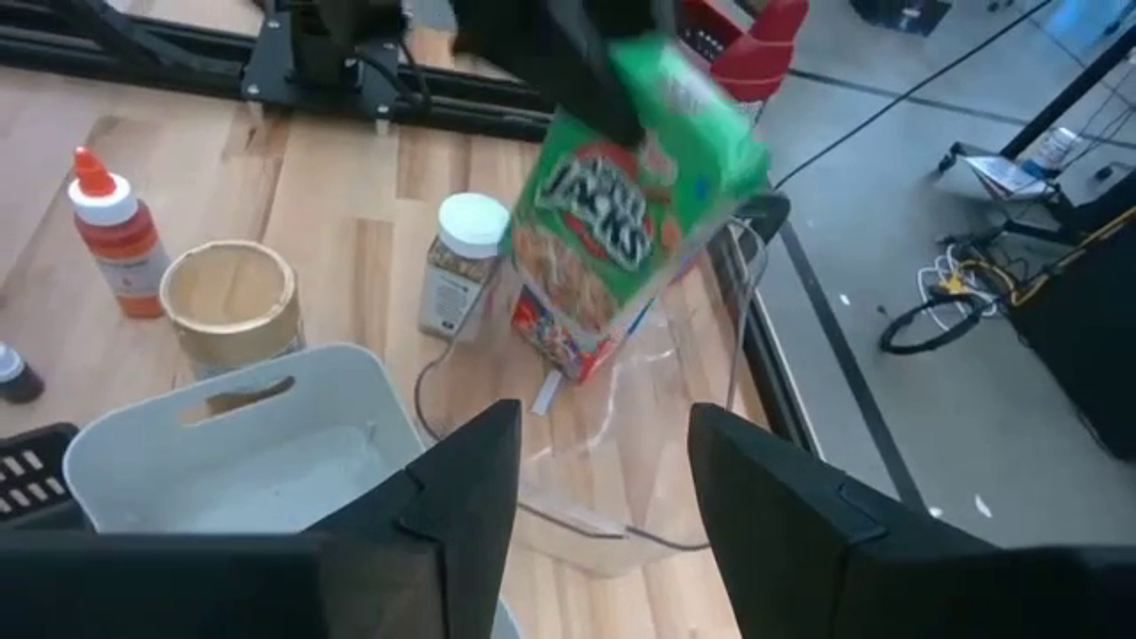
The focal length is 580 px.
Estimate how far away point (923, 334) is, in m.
1.87
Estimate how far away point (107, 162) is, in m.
0.43
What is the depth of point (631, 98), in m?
0.21
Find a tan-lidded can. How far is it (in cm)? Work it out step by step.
Location: (231, 286)
Opposite edges: (213, 243), (251, 363)
Span in the image = √((251 - 213)² + (363 - 243)²) = 126 px
True span ≈ 6.3 cm
Distance = focal length · true span / span in the image = 580 · 6.3 / 126 = 29.0 cm
